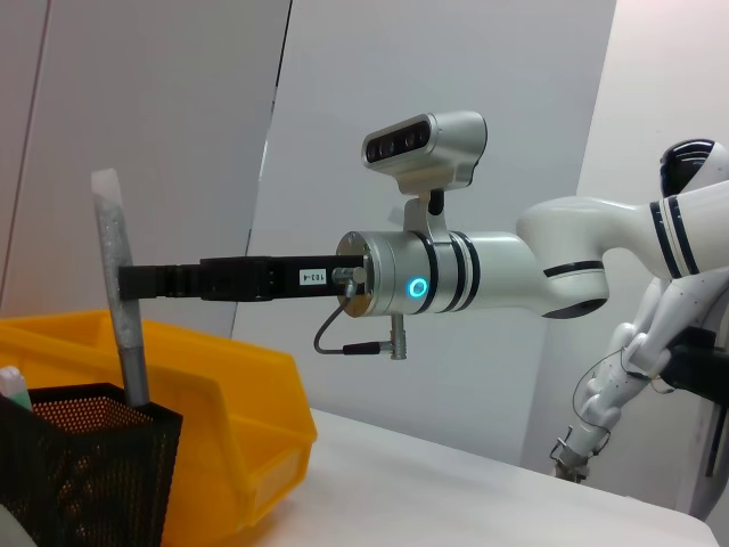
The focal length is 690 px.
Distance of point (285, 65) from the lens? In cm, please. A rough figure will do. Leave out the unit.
92
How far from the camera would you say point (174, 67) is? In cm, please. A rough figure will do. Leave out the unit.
71
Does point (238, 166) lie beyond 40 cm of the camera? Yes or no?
yes
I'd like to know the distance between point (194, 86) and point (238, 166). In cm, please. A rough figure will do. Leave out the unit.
14
